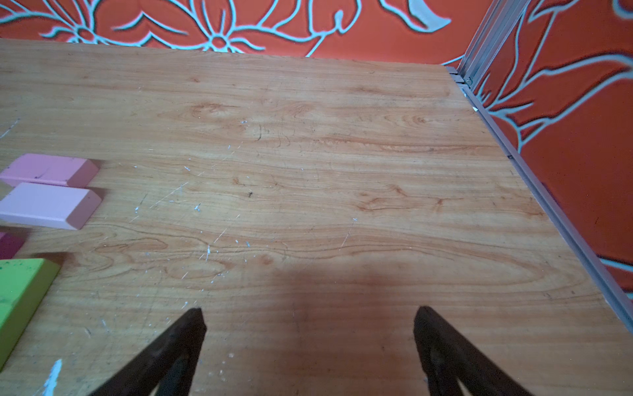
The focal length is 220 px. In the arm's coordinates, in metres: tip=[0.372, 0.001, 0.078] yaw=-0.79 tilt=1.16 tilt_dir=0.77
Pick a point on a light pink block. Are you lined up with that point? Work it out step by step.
Light pink block: pixel (75, 172)
Spot straight below the gripper: (308, 345)
Offset right in the picture ≈ -0.212 m
Offset up in the picture ≈ 0.117 m
Picture right, in the arm's axes = (cos(yaw), sin(yaw)) = (cos(-0.79), sin(-0.79)) = (0.704, -0.710)
Picture up, in the arm's axes = (-sin(yaw), cos(yaw)) = (0.710, 0.704)
Move = offset right × picture right + offset up × picture up = -0.212 × (0.704, -0.710) + 0.117 × (0.710, 0.704) = (-0.066, 0.233) m
Goal = tip + move = (0.372, 0.001) + (-0.066, 0.233) = (0.306, 0.234) m
Length of the move = √((-0.066)² + 0.233²) = 0.242 m
Lined up (within 0.02 m)? 0.242 ≥ 0.02, so no
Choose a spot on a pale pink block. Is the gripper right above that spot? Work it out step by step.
Pale pink block: pixel (56, 207)
Spot straight below the gripper: (308, 345)
Offset right in the picture ≈ -0.206 m
Offset up in the picture ≈ 0.082 m
Picture right, in the arm's axes = (cos(yaw), sin(yaw)) = (cos(-0.79), sin(-0.79)) = (0.704, -0.710)
Picture up, in the arm's axes = (-sin(yaw), cos(yaw)) = (0.710, 0.704)
Move = offset right × picture right + offset up × picture up = -0.206 × (0.704, -0.710) + 0.082 × (0.710, 0.704) = (-0.087, 0.204) m
Goal = tip + move = (0.372, 0.001) + (-0.087, 0.204) = (0.285, 0.205) m
Length of the move = √((-0.087)² + 0.204²) = 0.222 m
Lined up (within 0.02 m)? 0.222 ≥ 0.02, so no
